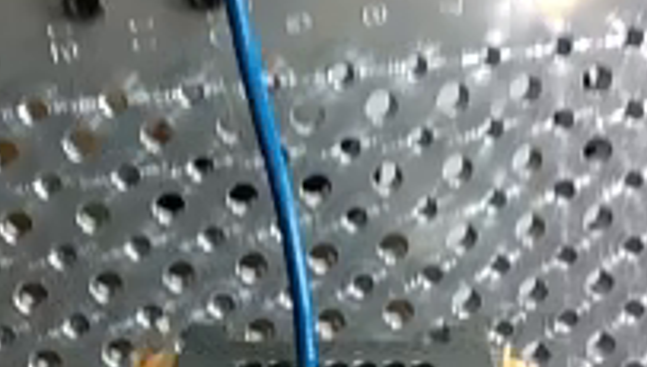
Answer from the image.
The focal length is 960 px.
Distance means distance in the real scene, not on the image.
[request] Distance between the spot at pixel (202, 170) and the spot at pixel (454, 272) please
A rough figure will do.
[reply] Roughly 8 cm.
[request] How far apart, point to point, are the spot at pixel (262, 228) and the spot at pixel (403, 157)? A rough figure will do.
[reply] Roughly 4 cm.
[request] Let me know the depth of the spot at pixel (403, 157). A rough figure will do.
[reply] Roughly 26 cm.
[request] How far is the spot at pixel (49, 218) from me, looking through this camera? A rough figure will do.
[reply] Roughly 25 cm.
